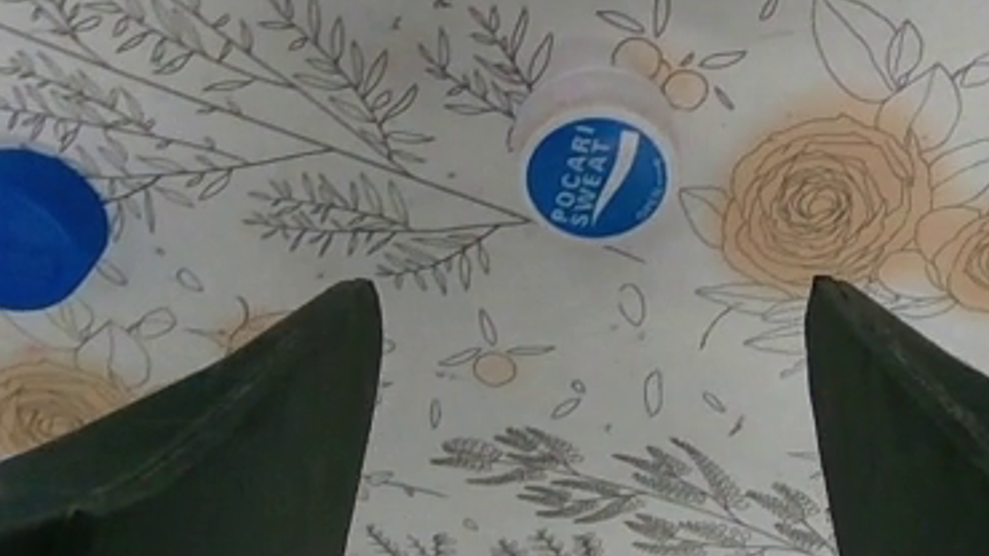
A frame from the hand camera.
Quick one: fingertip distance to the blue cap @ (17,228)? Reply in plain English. From the end effector fingertips to the blue cap @ (17,228) it is 112 millimeters.
